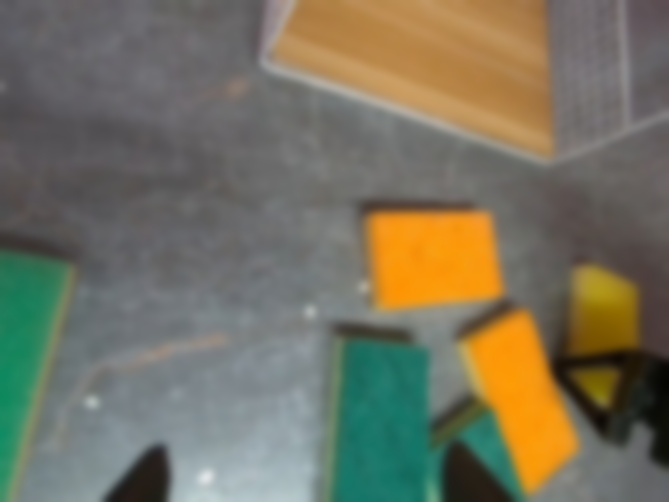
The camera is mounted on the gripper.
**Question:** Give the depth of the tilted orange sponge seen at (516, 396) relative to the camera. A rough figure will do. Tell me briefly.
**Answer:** Estimated at 34 centimeters.

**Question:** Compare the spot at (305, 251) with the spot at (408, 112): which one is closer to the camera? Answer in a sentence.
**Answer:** The spot at (305, 251) is nearer the lens.

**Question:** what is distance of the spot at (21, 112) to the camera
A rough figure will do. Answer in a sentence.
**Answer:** It's roughly 23 centimeters from the lens.

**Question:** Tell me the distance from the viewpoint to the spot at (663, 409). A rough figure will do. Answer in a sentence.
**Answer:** It's about 30 centimeters away.

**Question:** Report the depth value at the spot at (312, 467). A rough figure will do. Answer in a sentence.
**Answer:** It's 28 centimeters away.

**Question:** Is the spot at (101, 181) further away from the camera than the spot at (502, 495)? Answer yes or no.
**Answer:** Yes.

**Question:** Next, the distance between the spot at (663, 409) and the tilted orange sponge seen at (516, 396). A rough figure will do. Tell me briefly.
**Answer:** Around 9 centimeters, point to point.

